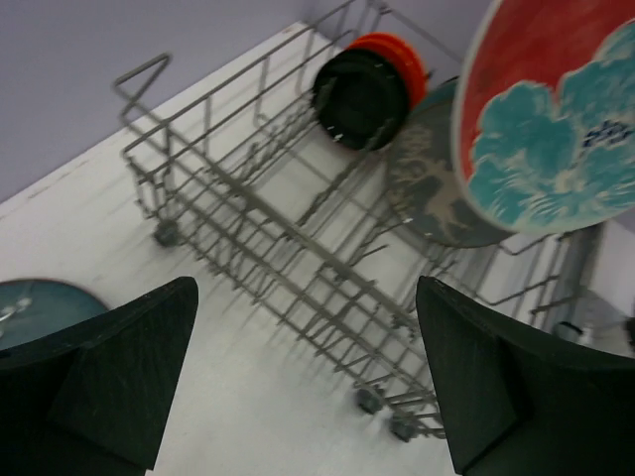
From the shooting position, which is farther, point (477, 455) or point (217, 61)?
point (217, 61)

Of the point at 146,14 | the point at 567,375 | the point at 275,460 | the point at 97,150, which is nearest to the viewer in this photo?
the point at 567,375

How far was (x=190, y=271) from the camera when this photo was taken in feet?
1.635

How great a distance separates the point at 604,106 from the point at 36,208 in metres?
0.592

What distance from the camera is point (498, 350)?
0.263ft

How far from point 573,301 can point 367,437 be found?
1.340ft

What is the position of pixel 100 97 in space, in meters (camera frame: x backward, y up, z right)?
(-0.499, 0.190, -0.286)

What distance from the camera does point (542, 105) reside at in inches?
9.38

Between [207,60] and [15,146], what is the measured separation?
12.46 inches

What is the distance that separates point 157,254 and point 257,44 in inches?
17.89

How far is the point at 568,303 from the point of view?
617mm

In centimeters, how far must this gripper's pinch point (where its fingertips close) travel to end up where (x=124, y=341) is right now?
6.9

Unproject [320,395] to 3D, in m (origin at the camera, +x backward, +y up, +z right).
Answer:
(-0.470, -0.185, 0.001)

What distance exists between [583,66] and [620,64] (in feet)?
0.076

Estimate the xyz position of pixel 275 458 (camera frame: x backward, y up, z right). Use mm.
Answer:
(-427, -239, -50)

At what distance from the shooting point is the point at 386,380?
489 millimetres

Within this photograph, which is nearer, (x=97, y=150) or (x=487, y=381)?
(x=487, y=381)

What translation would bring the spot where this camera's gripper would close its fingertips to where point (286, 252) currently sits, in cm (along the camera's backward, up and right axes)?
(-38.5, 0.4, -4.1)

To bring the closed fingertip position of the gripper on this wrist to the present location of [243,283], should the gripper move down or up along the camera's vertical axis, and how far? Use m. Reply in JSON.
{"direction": "down", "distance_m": 0.032}

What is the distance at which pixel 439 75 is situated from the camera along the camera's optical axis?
68.1cm

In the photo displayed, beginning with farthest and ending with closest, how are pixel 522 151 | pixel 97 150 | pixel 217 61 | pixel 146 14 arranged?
1. pixel 217 61
2. pixel 97 150
3. pixel 146 14
4. pixel 522 151

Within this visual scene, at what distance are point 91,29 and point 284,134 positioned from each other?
290 mm

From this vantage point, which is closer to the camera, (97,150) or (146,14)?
(146,14)

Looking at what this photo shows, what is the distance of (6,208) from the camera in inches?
18.65

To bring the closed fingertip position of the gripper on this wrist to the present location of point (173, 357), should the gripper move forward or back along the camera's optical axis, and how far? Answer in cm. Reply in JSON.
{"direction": "back", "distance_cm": 2.3}

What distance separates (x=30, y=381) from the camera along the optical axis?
6.5cm

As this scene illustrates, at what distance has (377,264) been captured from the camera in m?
0.570
